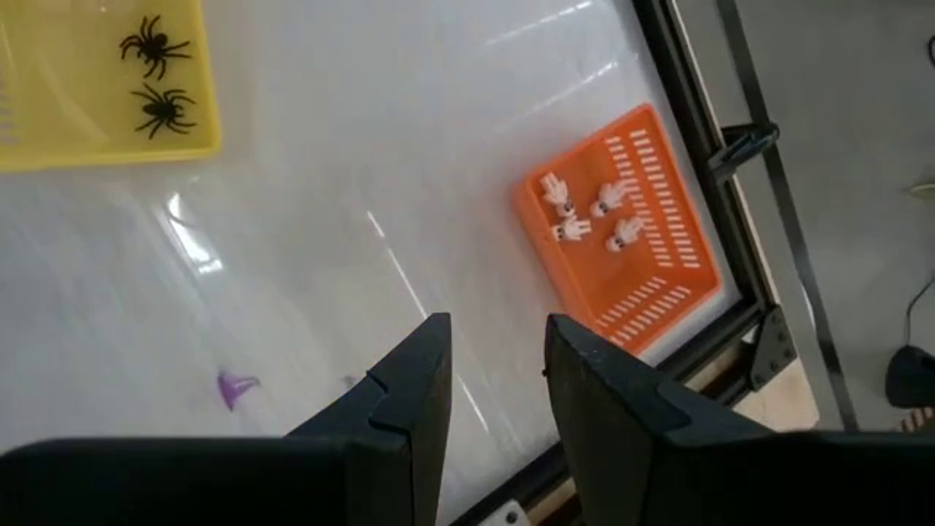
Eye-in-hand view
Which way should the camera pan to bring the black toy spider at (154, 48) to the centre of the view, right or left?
Left

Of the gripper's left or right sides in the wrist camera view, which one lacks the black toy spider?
Right

